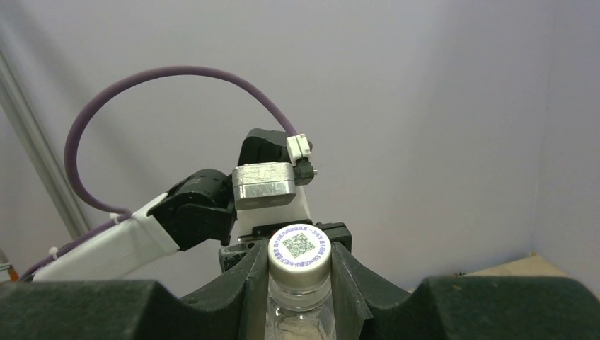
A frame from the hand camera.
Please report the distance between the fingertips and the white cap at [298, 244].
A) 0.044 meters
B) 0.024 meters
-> B) 0.024 meters
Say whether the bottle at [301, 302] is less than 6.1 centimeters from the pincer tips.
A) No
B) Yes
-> B) Yes
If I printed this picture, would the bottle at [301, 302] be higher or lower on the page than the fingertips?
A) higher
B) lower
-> B) lower
